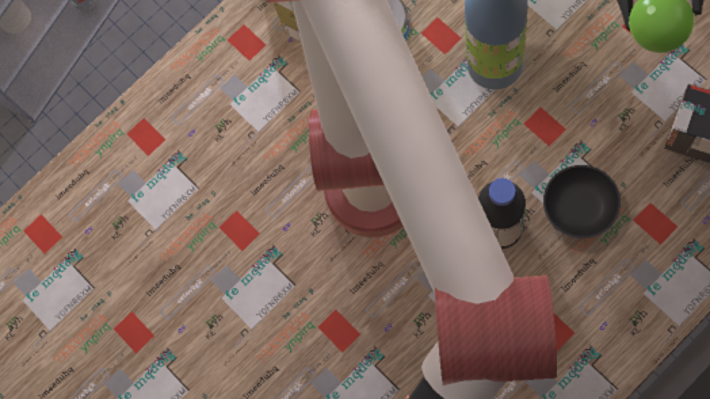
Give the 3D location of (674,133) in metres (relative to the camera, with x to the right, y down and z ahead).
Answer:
(0.399, -0.083, 1.464)

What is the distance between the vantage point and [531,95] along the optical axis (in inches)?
61.67

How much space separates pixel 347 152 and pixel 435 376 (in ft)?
1.077

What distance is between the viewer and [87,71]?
8.838 feet

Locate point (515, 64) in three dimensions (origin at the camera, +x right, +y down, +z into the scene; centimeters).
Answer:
(20.7, -17.5, 151.2)

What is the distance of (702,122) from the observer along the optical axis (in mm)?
1451

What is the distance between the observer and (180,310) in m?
1.538

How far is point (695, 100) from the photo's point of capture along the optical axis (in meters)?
1.459

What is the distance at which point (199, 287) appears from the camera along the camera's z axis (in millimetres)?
1544

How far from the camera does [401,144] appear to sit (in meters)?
1.060

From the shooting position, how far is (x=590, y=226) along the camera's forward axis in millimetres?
1504
